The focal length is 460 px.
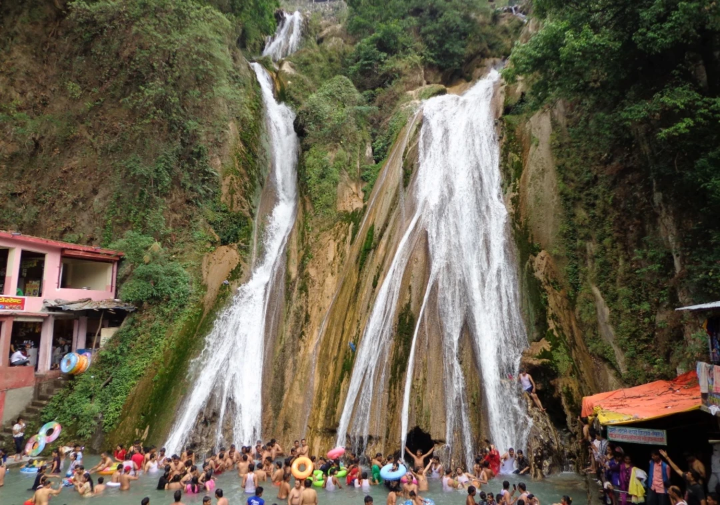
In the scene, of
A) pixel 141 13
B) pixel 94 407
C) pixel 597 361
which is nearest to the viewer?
pixel 597 361

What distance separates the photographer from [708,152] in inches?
470

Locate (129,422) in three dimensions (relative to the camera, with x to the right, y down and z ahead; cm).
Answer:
(-783, 579, 1574)

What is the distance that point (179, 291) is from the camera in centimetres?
1916

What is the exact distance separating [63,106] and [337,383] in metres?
20.7

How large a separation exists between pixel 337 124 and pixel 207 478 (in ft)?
59.2

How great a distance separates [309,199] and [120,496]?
14584mm

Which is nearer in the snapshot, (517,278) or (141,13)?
(517,278)

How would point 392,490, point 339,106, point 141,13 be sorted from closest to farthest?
point 392,490 < point 141,13 < point 339,106

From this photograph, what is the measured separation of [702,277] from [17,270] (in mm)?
22711

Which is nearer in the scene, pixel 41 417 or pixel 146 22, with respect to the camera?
pixel 41 417

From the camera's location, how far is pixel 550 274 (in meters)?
14.9

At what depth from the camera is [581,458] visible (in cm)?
1190

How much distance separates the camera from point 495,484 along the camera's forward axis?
36.6 feet

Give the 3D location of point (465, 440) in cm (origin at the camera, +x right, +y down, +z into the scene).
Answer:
(280, 498, 1229)

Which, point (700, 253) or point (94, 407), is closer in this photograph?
point (700, 253)

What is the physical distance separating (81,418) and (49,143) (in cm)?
1455

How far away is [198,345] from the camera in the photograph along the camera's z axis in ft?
57.7

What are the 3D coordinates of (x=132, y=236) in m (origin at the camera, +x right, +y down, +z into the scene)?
(-10.23, -0.73, 20.80)

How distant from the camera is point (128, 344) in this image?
18.1 meters

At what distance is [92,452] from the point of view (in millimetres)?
15484

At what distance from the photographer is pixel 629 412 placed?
967cm

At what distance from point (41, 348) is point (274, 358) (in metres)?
9.44
